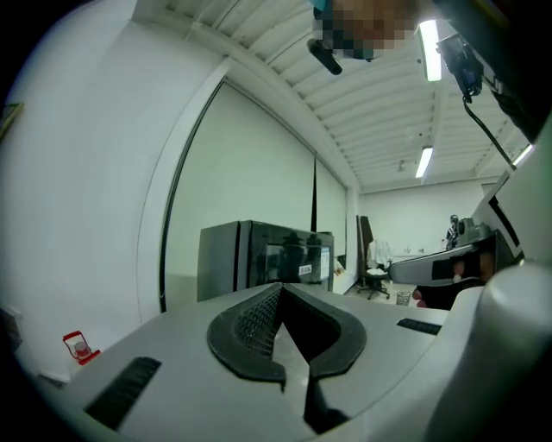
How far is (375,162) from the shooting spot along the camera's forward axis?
257.8 centimetres

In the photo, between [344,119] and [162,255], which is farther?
[344,119]

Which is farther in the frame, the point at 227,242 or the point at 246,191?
the point at 246,191

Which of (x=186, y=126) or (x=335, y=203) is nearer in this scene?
(x=186, y=126)

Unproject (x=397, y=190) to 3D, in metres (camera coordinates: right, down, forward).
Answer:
(3.745, -0.951, 3.184)

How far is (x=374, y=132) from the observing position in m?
1.78

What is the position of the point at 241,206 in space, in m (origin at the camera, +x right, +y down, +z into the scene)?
(-0.311, -0.118, 1.077)

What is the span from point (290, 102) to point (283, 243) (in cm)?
188.6

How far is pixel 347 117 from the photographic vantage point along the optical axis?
1.64 m

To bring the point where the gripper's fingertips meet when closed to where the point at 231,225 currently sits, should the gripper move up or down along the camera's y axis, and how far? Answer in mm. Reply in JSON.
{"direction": "up", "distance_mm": 42}

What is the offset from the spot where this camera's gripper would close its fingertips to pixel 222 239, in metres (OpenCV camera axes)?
(-0.151, -0.004, 0.208)

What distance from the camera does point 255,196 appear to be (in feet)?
3.93

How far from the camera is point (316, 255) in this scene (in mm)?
395

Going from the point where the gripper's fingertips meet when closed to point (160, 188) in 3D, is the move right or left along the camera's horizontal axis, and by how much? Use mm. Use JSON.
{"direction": "left", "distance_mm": 632}

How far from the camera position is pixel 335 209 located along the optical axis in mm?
2629

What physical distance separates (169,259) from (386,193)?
503.4 centimetres

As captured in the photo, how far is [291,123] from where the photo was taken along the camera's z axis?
64.29 inches

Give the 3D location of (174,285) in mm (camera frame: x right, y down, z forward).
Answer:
(-646, 407, 641)

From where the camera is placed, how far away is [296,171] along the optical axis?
1.73m

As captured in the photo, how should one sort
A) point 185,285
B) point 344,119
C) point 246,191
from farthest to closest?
1. point 344,119
2. point 246,191
3. point 185,285

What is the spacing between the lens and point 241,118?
1128 mm

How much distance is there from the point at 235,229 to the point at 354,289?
325.8 cm

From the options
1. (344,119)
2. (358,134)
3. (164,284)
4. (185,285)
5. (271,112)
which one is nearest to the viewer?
(164,284)

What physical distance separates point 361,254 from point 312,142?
113.53 inches

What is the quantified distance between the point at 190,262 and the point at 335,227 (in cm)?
257.3

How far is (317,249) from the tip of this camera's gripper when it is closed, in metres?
0.32

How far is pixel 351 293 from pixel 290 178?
264.9 cm
